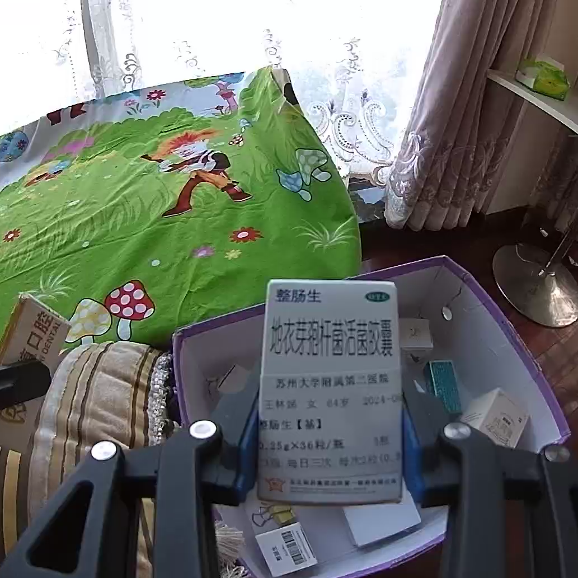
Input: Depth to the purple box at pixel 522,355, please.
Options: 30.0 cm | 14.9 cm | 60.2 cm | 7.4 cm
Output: 30.0 cm
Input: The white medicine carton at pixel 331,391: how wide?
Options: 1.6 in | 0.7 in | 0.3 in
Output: 1.6 in
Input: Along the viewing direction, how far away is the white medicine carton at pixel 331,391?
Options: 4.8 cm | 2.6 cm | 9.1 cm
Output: 9.1 cm
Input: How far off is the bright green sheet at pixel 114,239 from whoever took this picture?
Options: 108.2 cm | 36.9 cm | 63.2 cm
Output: 36.9 cm
